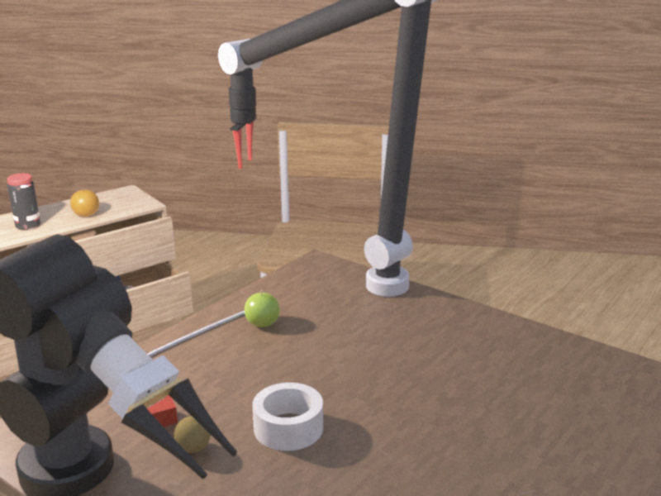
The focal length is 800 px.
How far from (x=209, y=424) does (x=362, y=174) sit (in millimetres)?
2029

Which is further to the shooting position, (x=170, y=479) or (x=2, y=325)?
(x=170, y=479)

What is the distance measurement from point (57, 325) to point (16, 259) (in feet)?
0.313

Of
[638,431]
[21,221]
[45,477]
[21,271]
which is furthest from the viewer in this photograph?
[21,221]

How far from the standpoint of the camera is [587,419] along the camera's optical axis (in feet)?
4.140

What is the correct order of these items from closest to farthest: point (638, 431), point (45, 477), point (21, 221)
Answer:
point (45, 477) → point (638, 431) → point (21, 221)

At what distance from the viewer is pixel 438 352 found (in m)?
1.441

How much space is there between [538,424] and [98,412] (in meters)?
0.697

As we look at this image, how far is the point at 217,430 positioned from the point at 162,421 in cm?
25.7

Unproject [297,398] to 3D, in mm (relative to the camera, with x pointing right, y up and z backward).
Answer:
(-53, -237, -1266)

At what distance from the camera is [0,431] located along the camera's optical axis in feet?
4.079

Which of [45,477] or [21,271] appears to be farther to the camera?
[45,477]

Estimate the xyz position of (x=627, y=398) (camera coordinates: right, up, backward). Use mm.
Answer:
(487, -246, -1313)

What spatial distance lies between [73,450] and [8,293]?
268 mm

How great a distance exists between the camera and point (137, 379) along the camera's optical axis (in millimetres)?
993

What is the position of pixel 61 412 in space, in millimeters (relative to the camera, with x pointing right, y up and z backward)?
(-355, -216, -1057)

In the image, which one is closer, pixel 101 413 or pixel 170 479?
pixel 170 479

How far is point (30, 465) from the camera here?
1.120 meters

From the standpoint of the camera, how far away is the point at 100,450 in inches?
45.15

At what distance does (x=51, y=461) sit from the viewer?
1.109 metres

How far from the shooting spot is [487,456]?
1.183m

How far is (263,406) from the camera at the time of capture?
123.7 centimetres

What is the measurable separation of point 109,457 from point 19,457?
0.125 meters
